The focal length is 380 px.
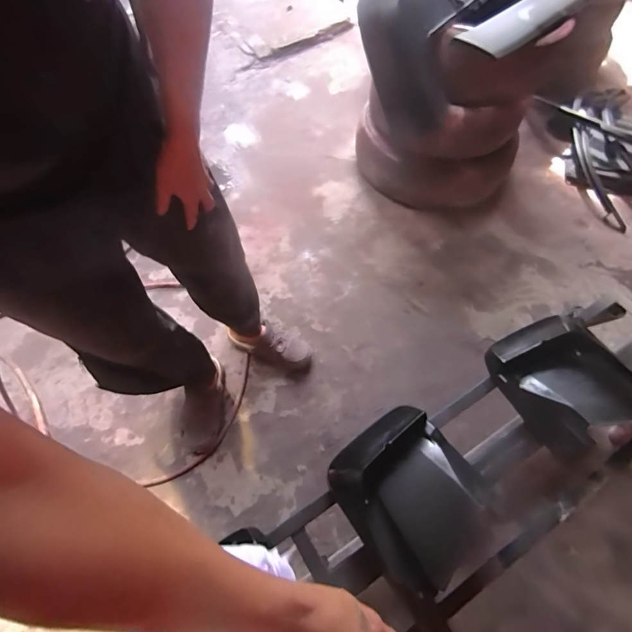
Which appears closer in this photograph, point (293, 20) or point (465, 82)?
point (465, 82)

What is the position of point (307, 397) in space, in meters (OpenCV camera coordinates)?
(-0.026, 0.245, 1.156)

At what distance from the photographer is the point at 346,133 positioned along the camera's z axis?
1617mm

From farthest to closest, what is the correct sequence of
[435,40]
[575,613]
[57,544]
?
[435,40], [575,613], [57,544]

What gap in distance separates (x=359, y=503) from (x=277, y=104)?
172.0cm

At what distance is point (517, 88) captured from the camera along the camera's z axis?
1.15 meters

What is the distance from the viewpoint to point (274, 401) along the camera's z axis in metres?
1.15

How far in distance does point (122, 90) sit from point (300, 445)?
912mm

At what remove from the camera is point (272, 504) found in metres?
1.00

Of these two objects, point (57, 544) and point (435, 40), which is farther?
point (435, 40)

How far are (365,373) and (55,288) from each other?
832 millimetres

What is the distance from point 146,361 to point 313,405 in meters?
0.51

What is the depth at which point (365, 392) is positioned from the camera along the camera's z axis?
3.773ft

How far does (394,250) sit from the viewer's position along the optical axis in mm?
1366

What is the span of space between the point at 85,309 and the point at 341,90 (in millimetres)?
1642

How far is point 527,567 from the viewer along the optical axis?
0.94 m

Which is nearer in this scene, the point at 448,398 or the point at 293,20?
the point at 448,398

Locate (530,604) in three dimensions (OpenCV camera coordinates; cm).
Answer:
(50.9, 68.3, 91.0)

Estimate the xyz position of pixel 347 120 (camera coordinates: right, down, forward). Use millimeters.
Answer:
(136, -852, 1673)

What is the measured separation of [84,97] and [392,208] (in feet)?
3.78

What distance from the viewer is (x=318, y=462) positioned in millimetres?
1059

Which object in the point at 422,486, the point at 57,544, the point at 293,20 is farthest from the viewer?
the point at 293,20

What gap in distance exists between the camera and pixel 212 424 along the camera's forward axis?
106.9 cm
